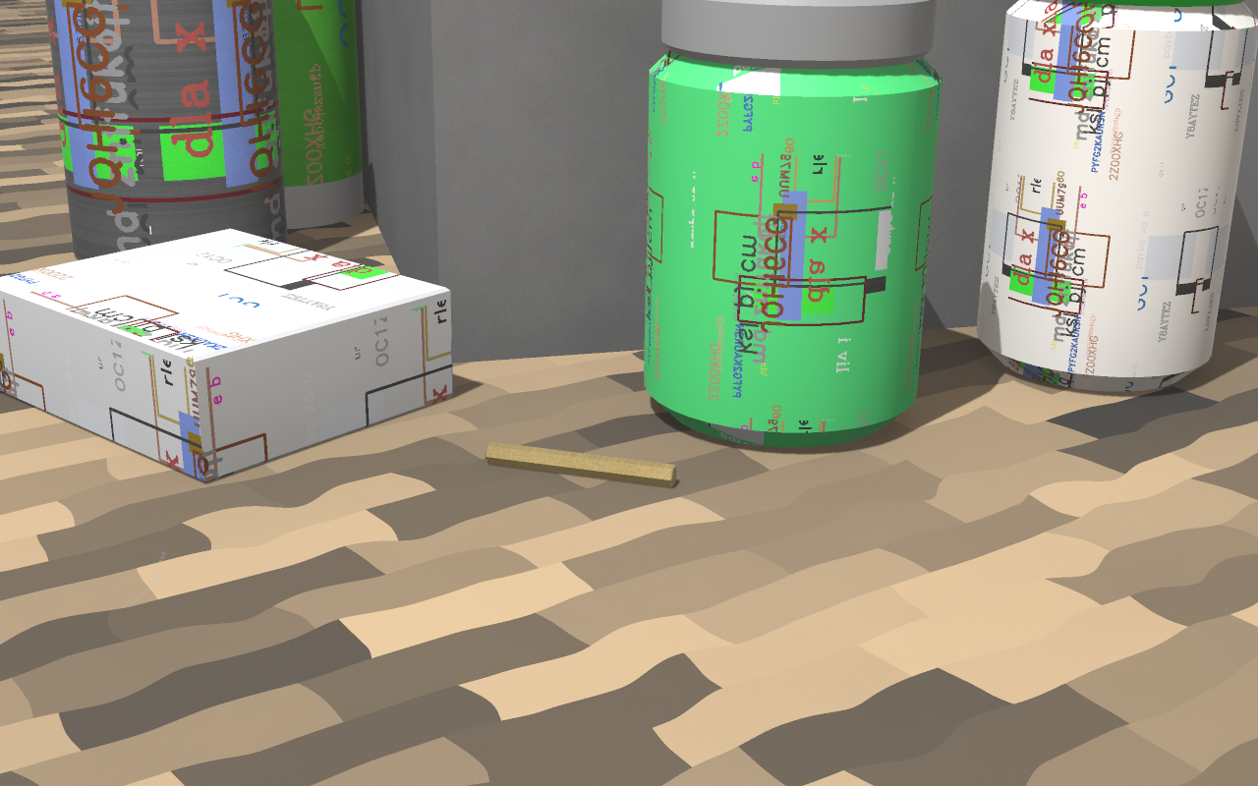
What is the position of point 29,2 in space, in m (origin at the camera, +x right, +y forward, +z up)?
(-0.470, 1.212, 0.306)

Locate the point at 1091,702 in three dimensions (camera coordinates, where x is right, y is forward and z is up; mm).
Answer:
(75, 251, -50)

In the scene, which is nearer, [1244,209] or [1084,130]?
[1084,130]

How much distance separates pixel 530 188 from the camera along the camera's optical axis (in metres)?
0.40

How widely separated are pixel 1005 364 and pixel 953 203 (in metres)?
0.05

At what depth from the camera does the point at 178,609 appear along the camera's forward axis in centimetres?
27.6

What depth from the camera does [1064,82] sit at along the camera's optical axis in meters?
0.37

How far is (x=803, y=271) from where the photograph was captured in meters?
0.33

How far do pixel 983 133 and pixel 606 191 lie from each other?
10.7 cm

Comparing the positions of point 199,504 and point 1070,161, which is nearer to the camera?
point 199,504

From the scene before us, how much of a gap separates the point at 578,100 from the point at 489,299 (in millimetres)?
56

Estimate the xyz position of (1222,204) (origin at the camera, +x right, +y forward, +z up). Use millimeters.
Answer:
(145, 378, 46)

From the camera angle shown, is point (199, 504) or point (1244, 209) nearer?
point (199, 504)

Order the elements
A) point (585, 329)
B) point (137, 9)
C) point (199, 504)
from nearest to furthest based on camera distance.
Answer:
1. point (199, 504)
2. point (585, 329)
3. point (137, 9)

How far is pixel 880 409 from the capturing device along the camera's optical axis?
0.35m

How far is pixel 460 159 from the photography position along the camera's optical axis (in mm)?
389

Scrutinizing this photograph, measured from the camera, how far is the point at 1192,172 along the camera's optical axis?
369 mm

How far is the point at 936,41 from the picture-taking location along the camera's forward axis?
411 mm

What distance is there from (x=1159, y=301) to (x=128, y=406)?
244 millimetres

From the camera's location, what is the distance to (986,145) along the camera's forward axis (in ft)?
1.39

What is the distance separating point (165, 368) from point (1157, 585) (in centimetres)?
20.5

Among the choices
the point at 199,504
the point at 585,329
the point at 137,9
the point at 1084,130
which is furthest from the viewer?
the point at 137,9

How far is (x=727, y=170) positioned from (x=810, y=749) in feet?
0.45
